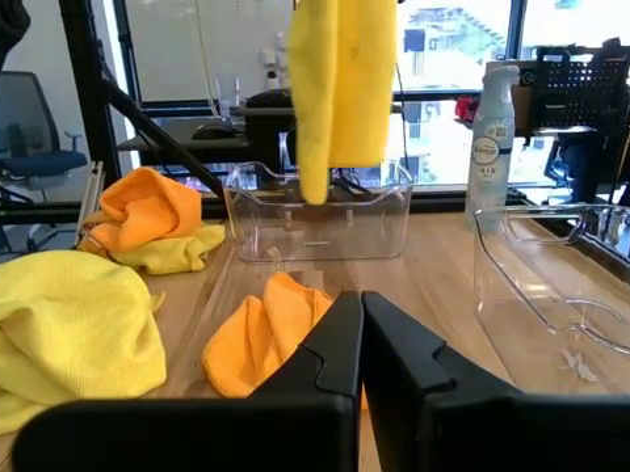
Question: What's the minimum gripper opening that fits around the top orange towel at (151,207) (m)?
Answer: approximately 0.126 metres

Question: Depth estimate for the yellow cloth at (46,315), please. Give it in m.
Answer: approximately 0.337 metres

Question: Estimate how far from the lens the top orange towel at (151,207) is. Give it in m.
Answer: approximately 0.587 metres

